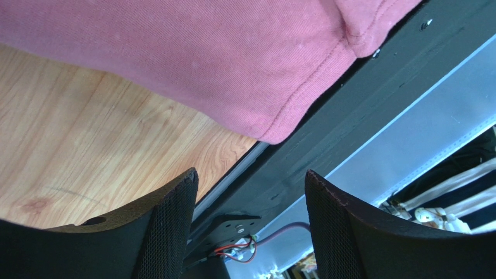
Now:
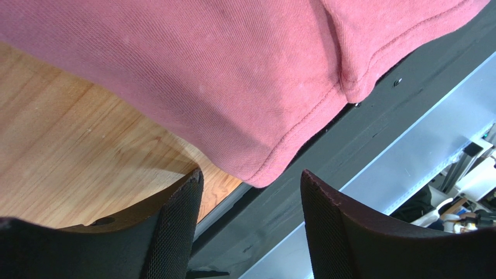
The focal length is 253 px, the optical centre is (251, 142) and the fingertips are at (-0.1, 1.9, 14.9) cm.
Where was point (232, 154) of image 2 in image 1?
[238, 117]
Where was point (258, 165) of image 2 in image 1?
[267, 124]
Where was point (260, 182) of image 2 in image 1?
[272, 140]
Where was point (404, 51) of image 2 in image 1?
out of view
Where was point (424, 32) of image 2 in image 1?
out of view
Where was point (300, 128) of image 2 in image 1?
[307, 87]
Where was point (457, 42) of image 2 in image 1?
out of view
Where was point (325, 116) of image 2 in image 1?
[333, 73]
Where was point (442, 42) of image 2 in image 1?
out of view
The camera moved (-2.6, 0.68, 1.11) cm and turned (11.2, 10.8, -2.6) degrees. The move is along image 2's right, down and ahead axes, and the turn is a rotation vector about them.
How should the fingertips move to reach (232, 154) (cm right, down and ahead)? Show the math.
Match in image 1: (238, 117)
Lens distortion: small
Corrected for the turn = (238, 117) rotated by (-11.2, -10.8, 2.6) degrees = (189, 165)
Parallax in x = 189 − 232 = -43 px
Pixels from centre = 189 − 251 = -62 px
Depth = (focal length × move right − pixels from centre × move ahead) / parallax = (253 × (-2.6) − (-62) × 1.11) / (-43) = (-657.8 − (-68.82)) / (-43) = -588.98 / (-43) = 13.7 cm
Right of the camera = (x − centre x) × depth / focal length = (232 − 251) × 13.7 / 253 = -1.0 cm
Down from the camera = (y − centre y) × depth / focal length = (154 − 142) × 13.7 / 253 = 0.6 cm
From the fingertips = (right, down, depth) − fingertips = (-1.0, 0.6, 13.7) − (-0.1, 1.9, 14.9) = (-0.9, -1.3, -1.2) cm
Between the fingers? maybe
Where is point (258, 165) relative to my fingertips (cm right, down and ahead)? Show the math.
Match in image 1: (267, 124)
Lens distortion: small
Corrected for the turn = (267, 124) rotated by (-11.2, -10.8, 2.6) degrees = (219, 173)
Parallax in x = 219 − 258 = -39 px
Pixels from centre = 219 − 251 = -32 px
Depth = (focal length × move right − pixels from centre × move ahead) / parallax = (253 × (-2.6) − (-32) × 1.11) / (-39) = (-657.8 − (-35.52)) / (-39) = -622.28 / (-39) = 16.0 cm
Right of the camera = (x − centre x) × depth / focal length = (258 − 251) × 16.0 / 253 = 0.4 cm
Down from the camera = (y − centre y) × depth / focal length = (165 − 142) × 16.0 / 253 = 1.5 cm
From the fingertips = (right, down, depth) − fingertips = (0.4, 1.5, 16.0) − (-0.1, 1.9, 14.9) = (0.5, -0.4, 1.1) cm
Between the fingers? maybe
